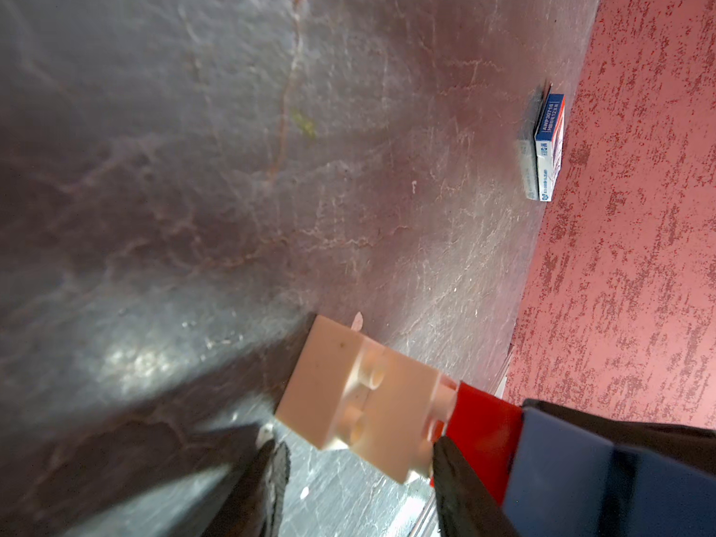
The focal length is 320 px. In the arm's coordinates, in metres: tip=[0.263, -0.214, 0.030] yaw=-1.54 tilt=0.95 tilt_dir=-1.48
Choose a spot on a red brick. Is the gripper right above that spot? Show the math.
Red brick: pixel (483, 435)
Spot straight below the gripper: (358, 455)
Gap right in the picture ≈ 0.021 m
Gap up in the picture ≈ 0.007 m
Picture right, in the arm's axes = (cos(yaw), sin(yaw)) = (cos(-1.54), sin(-1.54)) = (0.031, -1.000)
Picture up, in the arm's axes = (-sin(yaw), cos(yaw)) = (1.000, 0.031)
Move = gap right · picture right + gap up · picture up = 0.021 · (0.031, -1.000) + 0.007 · (1.000, 0.031) = (0.008, -0.021) m
New position = tip + move = (0.263, -0.214) + (0.008, -0.021) = (0.271, -0.235) m
Length of the move = √(0.008² + (-0.021)²) = 0.022 m
Lined up (within 0.02 m)? 0.022 ≥ 0.02, so no
